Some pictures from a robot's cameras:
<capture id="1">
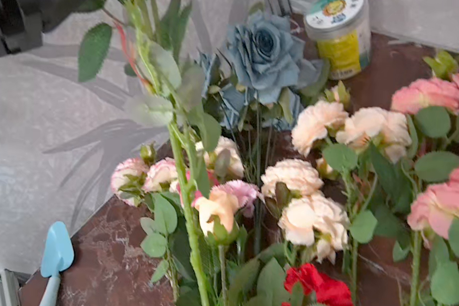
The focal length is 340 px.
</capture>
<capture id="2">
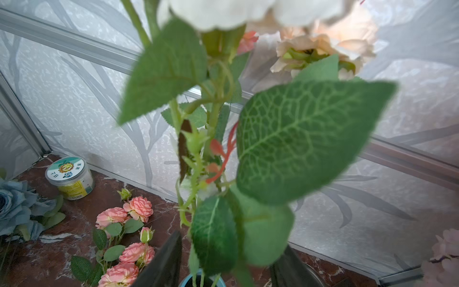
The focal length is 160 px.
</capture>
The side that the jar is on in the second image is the left.
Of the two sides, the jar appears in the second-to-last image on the right.
